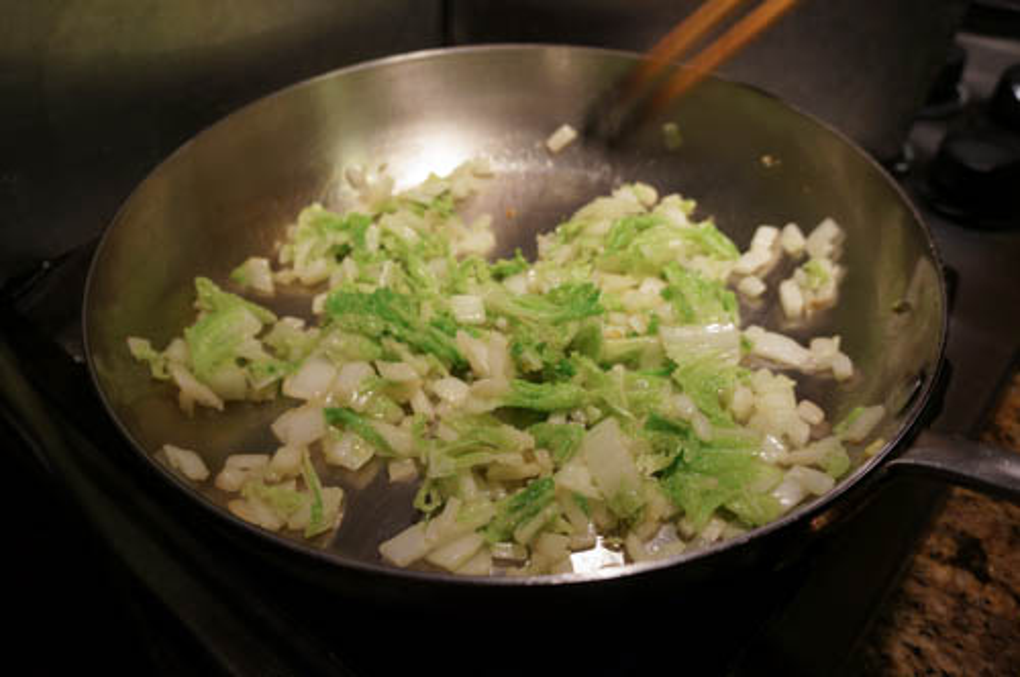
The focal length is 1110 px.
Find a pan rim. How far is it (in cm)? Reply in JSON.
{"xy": [529, 582], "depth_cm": 35.5}
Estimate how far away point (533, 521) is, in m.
0.42
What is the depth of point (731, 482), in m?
0.43
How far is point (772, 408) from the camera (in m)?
0.47
